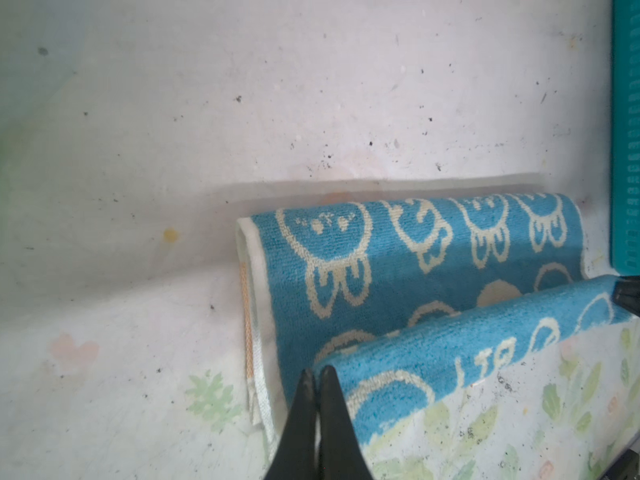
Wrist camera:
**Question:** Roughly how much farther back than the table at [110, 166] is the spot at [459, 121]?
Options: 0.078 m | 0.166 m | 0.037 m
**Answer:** 0.078 m

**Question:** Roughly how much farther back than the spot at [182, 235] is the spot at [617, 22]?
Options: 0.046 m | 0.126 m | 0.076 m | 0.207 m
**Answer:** 0.126 m

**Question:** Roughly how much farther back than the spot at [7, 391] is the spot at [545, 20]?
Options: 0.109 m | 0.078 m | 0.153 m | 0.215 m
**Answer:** 0.109 m

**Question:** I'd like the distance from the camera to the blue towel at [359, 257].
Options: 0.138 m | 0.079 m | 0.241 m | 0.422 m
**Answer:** 0.138 m

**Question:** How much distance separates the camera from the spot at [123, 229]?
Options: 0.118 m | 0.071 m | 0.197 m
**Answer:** 0.118 m

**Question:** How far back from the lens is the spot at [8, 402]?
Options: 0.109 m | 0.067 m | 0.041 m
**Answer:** 0.109 m

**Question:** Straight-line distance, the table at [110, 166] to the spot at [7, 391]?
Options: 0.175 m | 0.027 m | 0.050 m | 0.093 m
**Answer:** 0.093 m

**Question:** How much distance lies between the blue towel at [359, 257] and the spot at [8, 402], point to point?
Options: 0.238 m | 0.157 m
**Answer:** 0.157 m

